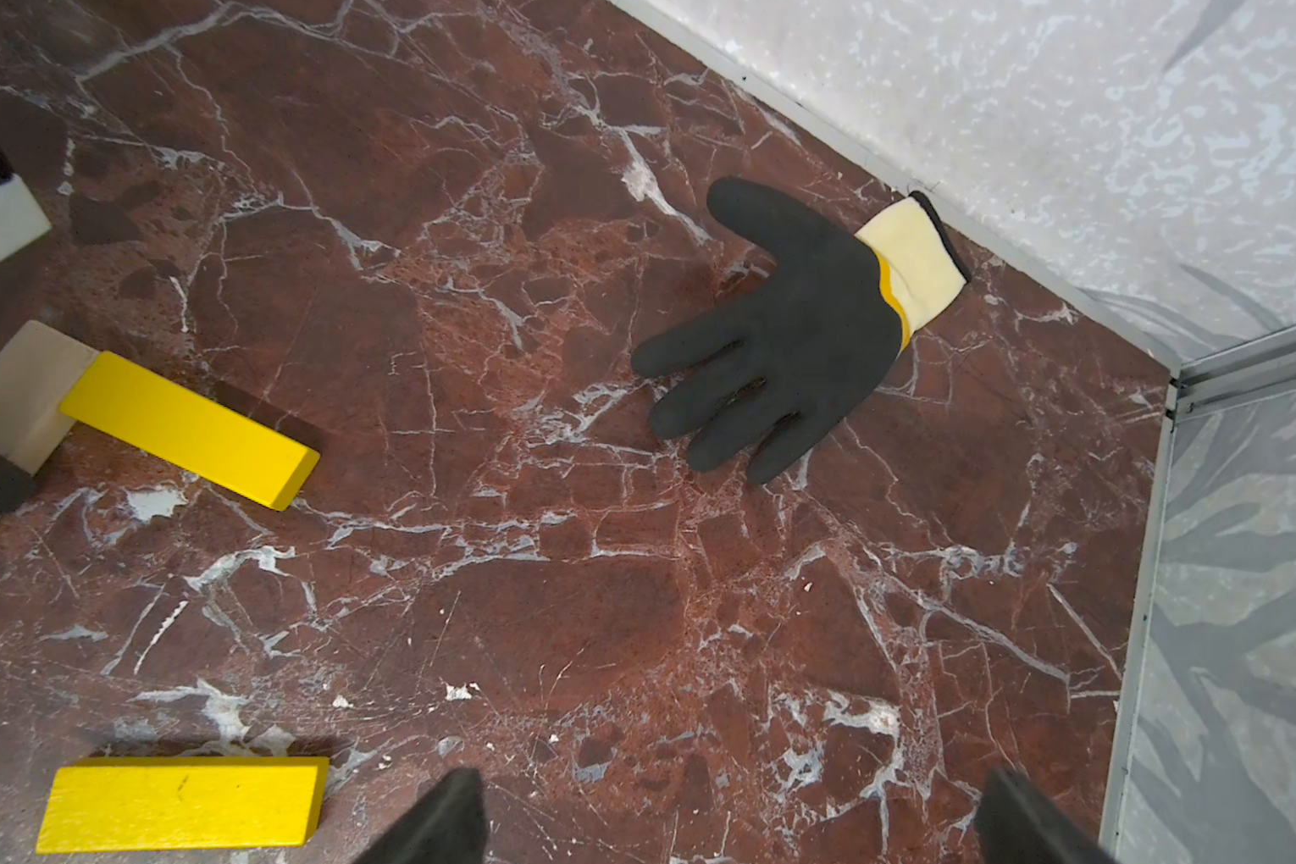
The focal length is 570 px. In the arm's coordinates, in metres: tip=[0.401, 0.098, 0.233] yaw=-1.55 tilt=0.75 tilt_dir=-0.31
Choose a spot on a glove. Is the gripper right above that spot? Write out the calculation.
Glove: at (805, 342)
Where the gripper would land: (610, 668)
Offset right in the picture ~ 0.105 m
Offset up in the picture ~ 0.176 m
Picture right, in the arm's axes = (cos(yaw), sin(yaw)) = (cos(-1.55), sin(-1.55)) = (0.021, -1.000)
Picture up, in the arm's axes = (-sin(yaw), cos(yaw)) = (1.000, 0.021)
Move = offset right * picture right + offset up * picture up = 0.105 * (0.021, -1.000) + 0.176 * (1.000, 0.021) = (0.178, -0.101) m
New position = tip + move = (0.401, 0.098) + (0.178, -0.101) = (0.579, -0.003) m
Distance to move = sqrt(0.178**2 + (-0.101)**2) = 0.205 m
Lined up (within 0.02 m)? 0.205 >= 0.02, so no
